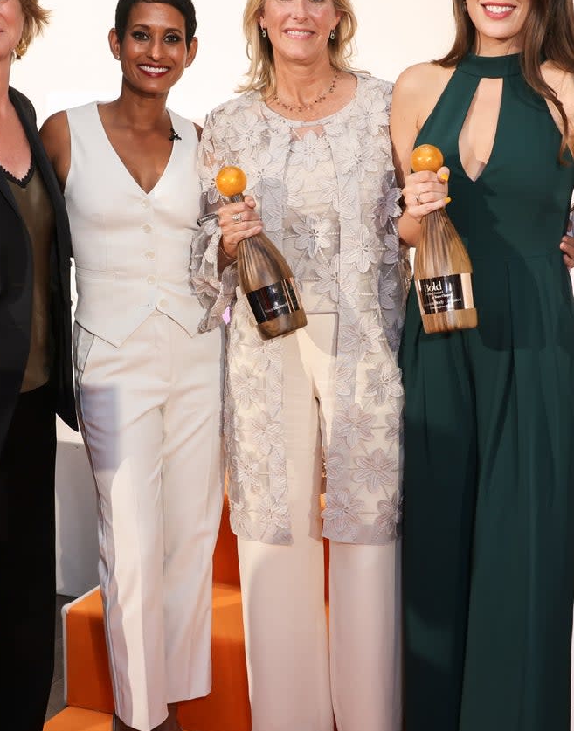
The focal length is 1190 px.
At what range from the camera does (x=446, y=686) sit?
2.47 metres

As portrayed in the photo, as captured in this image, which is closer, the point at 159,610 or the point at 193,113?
the point at 159,610

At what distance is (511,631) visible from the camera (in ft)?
7.75

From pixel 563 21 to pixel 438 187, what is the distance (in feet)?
1.46

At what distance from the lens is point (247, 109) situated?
248 cm

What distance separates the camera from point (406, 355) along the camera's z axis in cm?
241

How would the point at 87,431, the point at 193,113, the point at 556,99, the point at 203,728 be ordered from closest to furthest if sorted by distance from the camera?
the point at 556,99 < the point at 87,431 < the point at 203,728 < the point at 193,113

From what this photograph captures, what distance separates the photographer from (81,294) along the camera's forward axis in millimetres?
2572

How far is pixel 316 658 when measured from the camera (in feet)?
8.71

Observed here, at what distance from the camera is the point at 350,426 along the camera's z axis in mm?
2422

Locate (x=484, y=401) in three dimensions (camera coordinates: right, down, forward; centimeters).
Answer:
(39, 7, 232)

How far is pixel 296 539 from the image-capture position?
256 centimetres

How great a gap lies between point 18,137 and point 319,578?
1137mm

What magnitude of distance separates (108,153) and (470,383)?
904mm

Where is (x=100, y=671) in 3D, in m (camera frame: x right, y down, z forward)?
(-0.48, 0.79, 3.17)

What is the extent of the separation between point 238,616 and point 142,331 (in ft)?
3.09

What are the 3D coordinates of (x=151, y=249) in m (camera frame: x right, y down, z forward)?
(-0.29, -0.25, 2.50)

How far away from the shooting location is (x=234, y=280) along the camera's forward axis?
8.16 ft

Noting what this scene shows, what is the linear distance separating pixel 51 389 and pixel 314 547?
0.66 m

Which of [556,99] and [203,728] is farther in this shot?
[203,728]

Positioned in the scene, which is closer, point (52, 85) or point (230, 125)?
point (230, 125)

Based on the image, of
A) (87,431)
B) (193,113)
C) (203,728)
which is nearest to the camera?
(87,431)

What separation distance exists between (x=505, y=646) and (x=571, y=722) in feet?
0.60
